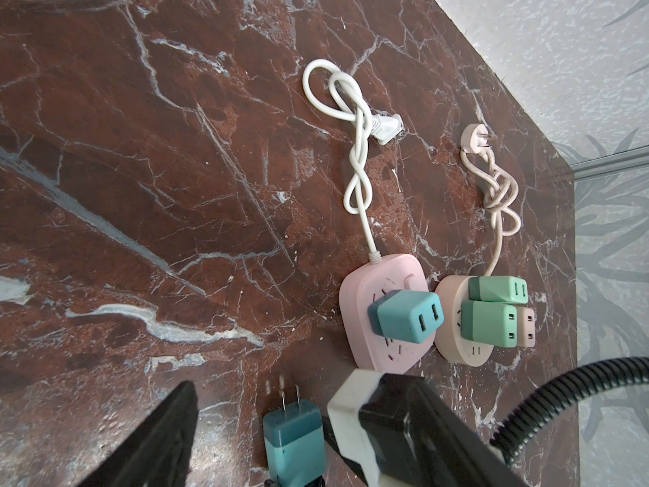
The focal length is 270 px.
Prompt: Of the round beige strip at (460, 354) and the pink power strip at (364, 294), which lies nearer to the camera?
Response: pink power strip

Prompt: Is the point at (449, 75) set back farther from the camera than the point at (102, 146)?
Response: Yes

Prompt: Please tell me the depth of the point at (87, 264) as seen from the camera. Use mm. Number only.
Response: 155

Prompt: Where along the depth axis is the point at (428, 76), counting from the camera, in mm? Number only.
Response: 385

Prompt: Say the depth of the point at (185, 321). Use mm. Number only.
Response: 185

